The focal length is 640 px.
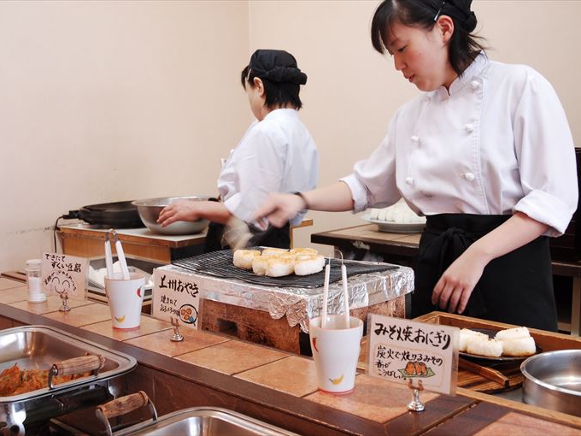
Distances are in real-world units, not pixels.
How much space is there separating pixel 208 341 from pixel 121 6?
11.1 feet

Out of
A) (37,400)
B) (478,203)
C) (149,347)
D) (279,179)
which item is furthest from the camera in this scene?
(279,179)

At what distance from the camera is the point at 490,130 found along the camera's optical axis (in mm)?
1827

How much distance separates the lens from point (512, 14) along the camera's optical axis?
150 inches

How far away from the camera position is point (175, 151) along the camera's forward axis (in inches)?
186

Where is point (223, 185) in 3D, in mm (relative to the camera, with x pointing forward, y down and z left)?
(2994, -151, 316)

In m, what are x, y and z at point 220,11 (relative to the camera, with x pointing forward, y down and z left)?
(5.04, -1.63, 0.56)

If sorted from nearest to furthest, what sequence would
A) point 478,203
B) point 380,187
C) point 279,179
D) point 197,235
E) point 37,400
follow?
point 37,400
point 478,203
point 380,187
point 279,179
point 197,235

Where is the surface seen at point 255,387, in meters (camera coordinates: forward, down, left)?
(1.22, 0.33, 0.07)

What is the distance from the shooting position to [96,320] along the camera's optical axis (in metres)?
1.78

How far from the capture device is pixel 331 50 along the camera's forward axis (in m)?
4.78

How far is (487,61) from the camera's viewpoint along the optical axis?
1890 mm

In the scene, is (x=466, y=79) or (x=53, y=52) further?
(x=53, y=52)

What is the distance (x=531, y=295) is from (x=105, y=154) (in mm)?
3147

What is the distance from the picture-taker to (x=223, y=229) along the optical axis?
303 cm

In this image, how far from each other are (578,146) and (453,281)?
2215 millimetres

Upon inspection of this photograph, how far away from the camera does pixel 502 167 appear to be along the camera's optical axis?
180 centimetres

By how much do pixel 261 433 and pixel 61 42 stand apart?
3.53 meters

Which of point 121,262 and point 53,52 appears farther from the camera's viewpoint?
point 53,52

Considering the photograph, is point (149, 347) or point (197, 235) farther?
point (197, 235)

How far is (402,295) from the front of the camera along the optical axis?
5.69 ft

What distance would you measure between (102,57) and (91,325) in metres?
2.91

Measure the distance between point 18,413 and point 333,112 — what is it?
155 inches
